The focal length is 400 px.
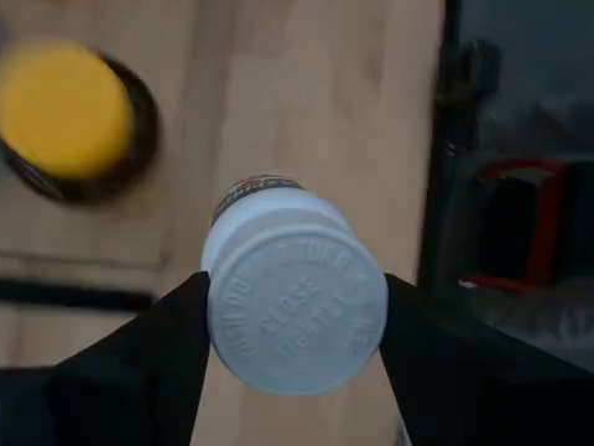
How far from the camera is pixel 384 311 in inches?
3.82

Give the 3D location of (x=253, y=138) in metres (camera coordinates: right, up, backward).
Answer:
(-0.039, 0.073, -0.347)

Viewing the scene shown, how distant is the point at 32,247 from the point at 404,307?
11.07 inches

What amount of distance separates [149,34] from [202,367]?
0.879 feet

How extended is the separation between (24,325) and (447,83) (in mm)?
412

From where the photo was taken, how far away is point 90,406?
1.60 inches

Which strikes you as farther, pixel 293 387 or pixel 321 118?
pixel 321 118

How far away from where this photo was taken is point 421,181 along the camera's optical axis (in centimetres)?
39.4

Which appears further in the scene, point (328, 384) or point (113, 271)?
point (113, 271)

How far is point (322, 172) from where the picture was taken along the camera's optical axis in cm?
36.5

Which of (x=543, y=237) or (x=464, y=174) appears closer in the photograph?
(x=464, y=174)

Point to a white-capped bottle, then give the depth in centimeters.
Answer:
(292, 295), 9.5 centimeters

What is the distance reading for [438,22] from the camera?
40.3 cm

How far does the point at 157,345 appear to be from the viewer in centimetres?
6.4

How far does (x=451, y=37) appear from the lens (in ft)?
1.333

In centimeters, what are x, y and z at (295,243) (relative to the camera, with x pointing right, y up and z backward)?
(-0.1, -0.5, -9.3)

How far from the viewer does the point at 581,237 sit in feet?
3.403
